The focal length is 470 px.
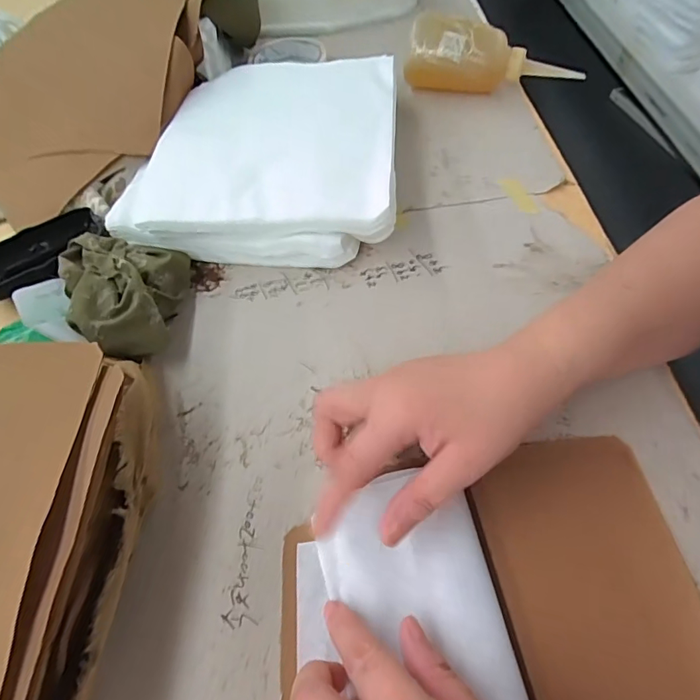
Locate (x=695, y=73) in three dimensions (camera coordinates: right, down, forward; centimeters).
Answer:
(108.0, -86.2, 147.3)

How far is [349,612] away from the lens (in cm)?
25.0

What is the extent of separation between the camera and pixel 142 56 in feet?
1.777

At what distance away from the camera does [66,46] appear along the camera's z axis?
52.2 cm

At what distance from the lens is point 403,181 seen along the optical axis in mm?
439

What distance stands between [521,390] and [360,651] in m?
0.148

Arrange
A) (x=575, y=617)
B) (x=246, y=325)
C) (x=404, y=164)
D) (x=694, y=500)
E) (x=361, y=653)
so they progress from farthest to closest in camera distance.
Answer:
(x=404, y=164), (x=246, y=325), (x=694, y=500), (x=575, y=617), (x=361, y=653)

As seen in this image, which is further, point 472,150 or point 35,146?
point 35,146

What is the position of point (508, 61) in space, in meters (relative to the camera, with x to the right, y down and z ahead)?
(0.161, -0.294, 0.480)

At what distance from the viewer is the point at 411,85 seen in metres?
0.522

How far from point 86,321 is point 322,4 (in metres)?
0.502

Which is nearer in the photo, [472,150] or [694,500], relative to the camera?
[694,500]

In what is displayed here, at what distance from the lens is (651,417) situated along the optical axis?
299 mm

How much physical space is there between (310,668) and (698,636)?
0.642 ft

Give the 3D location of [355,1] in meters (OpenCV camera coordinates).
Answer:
(0.007, -0.430, 0.582)

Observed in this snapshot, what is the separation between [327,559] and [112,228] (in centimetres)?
32.2

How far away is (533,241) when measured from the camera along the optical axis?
387 mm

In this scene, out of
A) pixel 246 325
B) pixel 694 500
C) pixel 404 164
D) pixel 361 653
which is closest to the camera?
pixel 361 653

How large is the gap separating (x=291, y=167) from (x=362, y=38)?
1.084 ft

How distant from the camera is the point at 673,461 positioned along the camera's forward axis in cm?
28.7

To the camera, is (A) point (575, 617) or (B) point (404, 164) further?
(B) point (404, 164)

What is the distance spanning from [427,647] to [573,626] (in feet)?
0.273

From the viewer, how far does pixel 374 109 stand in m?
0.425
